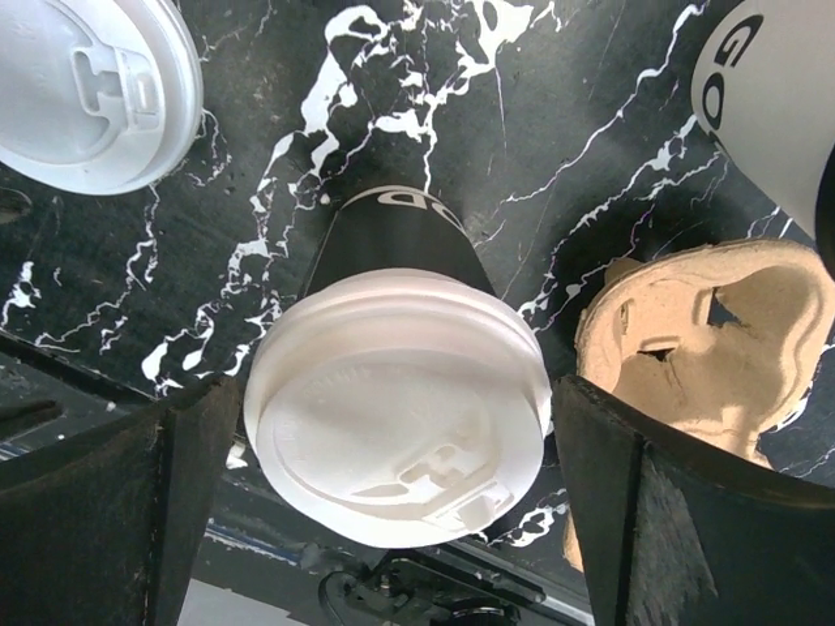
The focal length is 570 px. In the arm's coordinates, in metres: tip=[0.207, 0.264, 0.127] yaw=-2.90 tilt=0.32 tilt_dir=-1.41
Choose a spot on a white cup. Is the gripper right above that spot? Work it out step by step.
White cup: at (833, 94)
Where the gripper would land: (391, 385)
Gap right in the image ≈ 0.109 m
Gap up in the image ≈ 0.069 m
Image right, in the arm's axes = (cos(yaw), sin(yaw)) = (cos(-2.90), sin(-2.90)) = (-0.971, -0.239)
Image up, in the arm's axes = (-sin(yaw), cos(yaw)) = (0.239, -0.971)
Move = gap right × image right + gap up × image up = 0.109 × (-0.971, -0.239) + 0.069 × (0.239, -0.971) = (-0.089, -0.093) m
Goal = tip + move = (0.207, 0.264) + (-0.089, -0.093) = (0.118, 0.171) m
Distance to move = √((-0.089)² + (-0.093)²) = 0.129 m
Lined up (within 0.02 m)? 0.129 ≥ 0.02, so no
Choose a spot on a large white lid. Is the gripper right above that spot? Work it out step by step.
Large white lid: at (64, 77)
Where the gripper would land: (391, 385)
Gap right in the image ≈ -0.111 m
Gap up in the image ≈ 0.062 m
Image right, in the arm's axes = (cos(yaw), sin(yaw)) = (cos(-2.90), sin(-2.90)) = (-0.971, -0.239)
Image up, in the arm's axes = (-sin(yaw), cos(yaw)) = (0.239, -0.971)
Move = gap right × image right + gap up × image up = -0.111 × (-0.971, -0.239) + 0.062 × (0.239, -0.971) = (0.123, -0.034) m
Goal = tip + move = (0.207, 0.264) + (0.123, -0.034) = (0.330, 0.230) m
Distance to move = √(0.123² + (-0.034)²) = 0.128 m
Lined up (within 0.02 m)? 0.128 ≥ 0.02, so no
